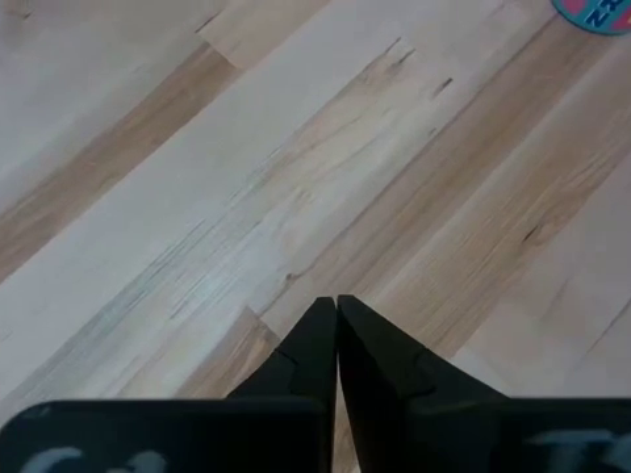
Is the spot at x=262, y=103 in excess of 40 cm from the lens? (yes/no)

No.

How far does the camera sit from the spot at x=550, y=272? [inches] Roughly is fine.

That's 8 in.

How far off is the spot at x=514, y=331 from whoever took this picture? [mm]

That's 204 mm.

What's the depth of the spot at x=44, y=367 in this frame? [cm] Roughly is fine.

Looks like 19 cm.

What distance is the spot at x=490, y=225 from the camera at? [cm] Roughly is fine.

It's about 22 cm away.

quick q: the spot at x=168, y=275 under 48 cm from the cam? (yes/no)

Yes.

